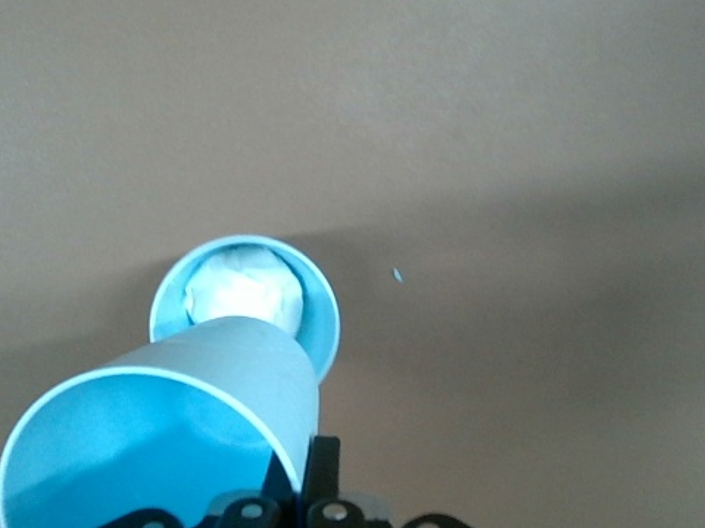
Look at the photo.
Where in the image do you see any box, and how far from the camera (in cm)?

box not found

Along the viewing direction, how far away is the point at 349,294, in cm? Digits only.

32.3

How distant is the point at 140,406 from the blue cup @ 162,461, in cm? Digits only.

2.0

